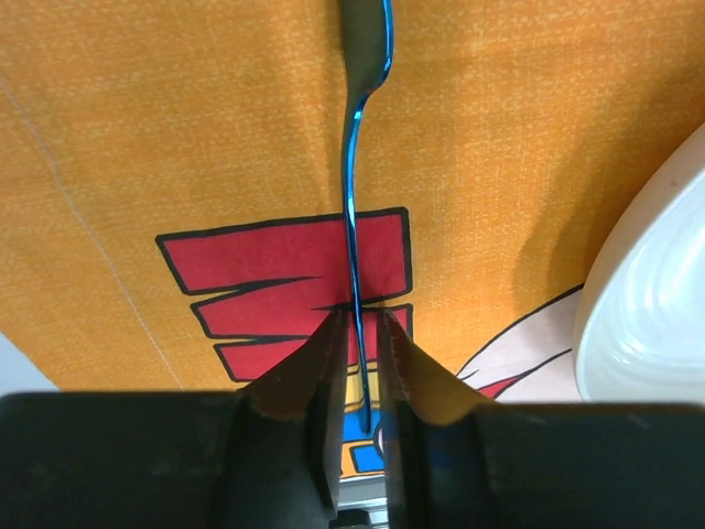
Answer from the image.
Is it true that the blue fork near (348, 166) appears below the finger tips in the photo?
No.
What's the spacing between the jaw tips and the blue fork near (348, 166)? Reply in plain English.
Straight-line range from the fingertips to the blue fork near (348, 166): 5.7 cm.
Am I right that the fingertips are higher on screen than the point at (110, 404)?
Yes.
